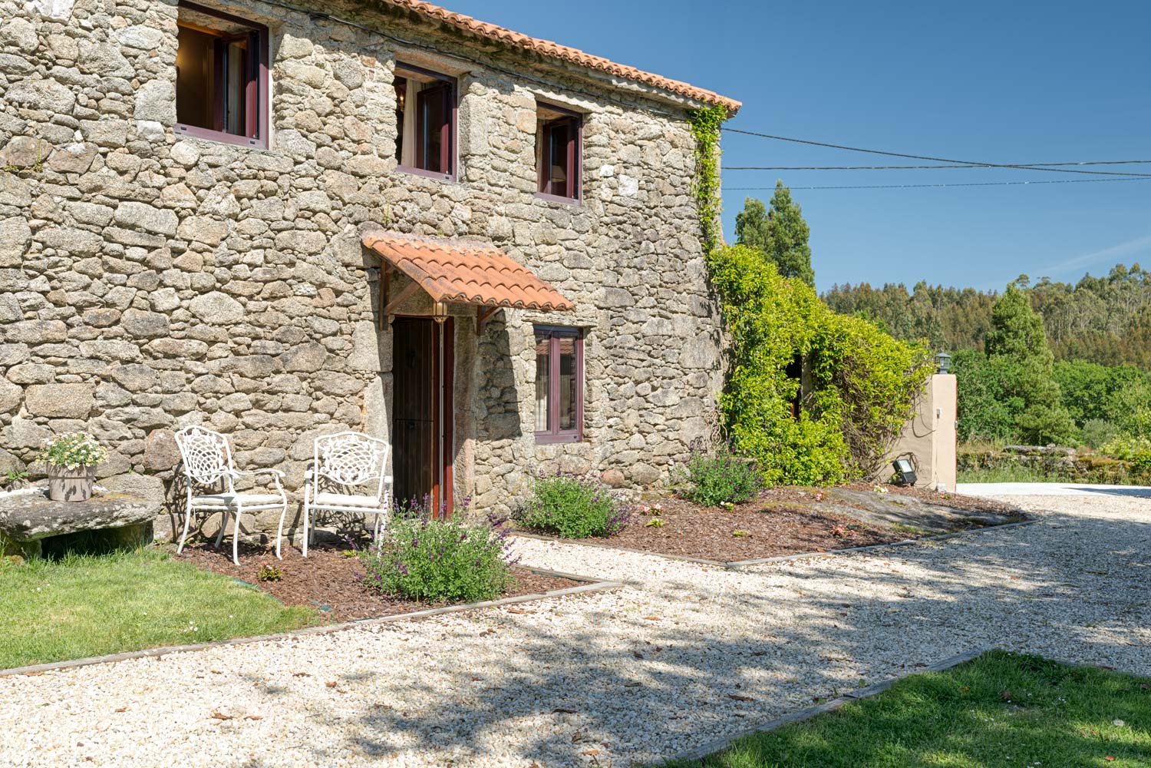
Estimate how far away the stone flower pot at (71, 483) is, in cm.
668.4
